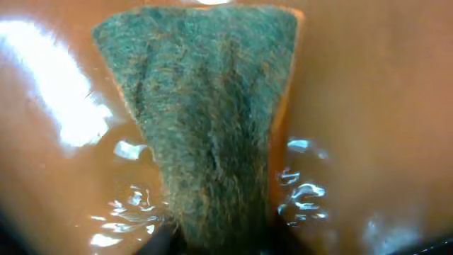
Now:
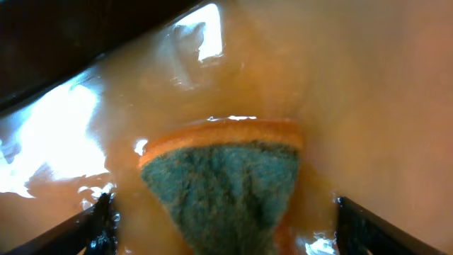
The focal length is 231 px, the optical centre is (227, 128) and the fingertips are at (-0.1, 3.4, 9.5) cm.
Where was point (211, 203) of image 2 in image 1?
[178, 76]
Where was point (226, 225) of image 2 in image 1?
[194, 104]
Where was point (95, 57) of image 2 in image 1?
out of view
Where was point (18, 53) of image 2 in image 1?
out of view
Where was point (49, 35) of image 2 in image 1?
out of view
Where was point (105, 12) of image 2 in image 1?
out of view
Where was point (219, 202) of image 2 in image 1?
[188, 77]
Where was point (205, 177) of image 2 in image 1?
[172, 41]
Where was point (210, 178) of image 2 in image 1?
[179, 44]
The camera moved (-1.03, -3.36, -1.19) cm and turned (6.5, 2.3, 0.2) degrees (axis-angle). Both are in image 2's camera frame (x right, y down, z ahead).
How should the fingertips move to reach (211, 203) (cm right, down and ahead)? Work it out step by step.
Same point in image 1: (178, 76)
Lens distortion: small
Without the rotation = (178, 76) rotated by (-6.5, -2.3, -0.2) degrees = (169, 103)
Parallax in y = 103 - 203 = -100 px
Pixels from centre = 103 - 128 = -25 px
Depth = (focal length * move down - pixels from centre * move ahead) / parallax = (231 * (-3.36) - (-25) * (-1.19)) / (-100) = (-776.16 - 29.75) / (-100) = -805.91 / (-100) = 8.1 cm
Right of the camera = (x - centre x) * depth / focal length = (211 - 227) * 8.1 / 231 = -0.6 cm
Down from the camera = (y - centre y) * depth / focal length = (203 - 128) * 8.1 / 231 = 2.6 cm
From the fingertips = (right, down, depth) - fingertips = (-0.6, 2.6, 8.1) - (-0.1, 3.4, 9.5) = (-0.5, -0.8, -1.4) cm
If I closed now, would that point be between the fingertips? maybe
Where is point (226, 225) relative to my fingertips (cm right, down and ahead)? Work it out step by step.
Same point in image 1: (194, 104)
Lens distortion: small
Without the rotation = (194, 104) rotated by (-6.5, -2.3, -0.2) degrees = (185, 130)
Parallax in y = 130 - 225 = -95 px
Pixels from centre = 130 - 128 = 2 px
Depth = (focal length * move down - pixels from centre * move ahead) / parallax = (231 * (-3.36) - 2 * (-1.19)) / (-95) = (-776.16 - (-2.38)) / (-95) = -773.78 / (-95) = 8.1 cm
Right of the camera = (x - centre x) * depth / focal length = (226 - 227) * 8.1 / 231 = 0.0 cm
Down from the camera = (y - centre y) * depth / focal length = (225 - 128) * 8.1 / 231 = 3.4 cm
From the fingertips = (right, down, depth) - fingertips = (0.0, 3.4, 8.1) - (-0.1, 3.4, 9.5) = (0.1, 0.0, -1.4) cm
If I closed now, would that point be between the fingertips? yes
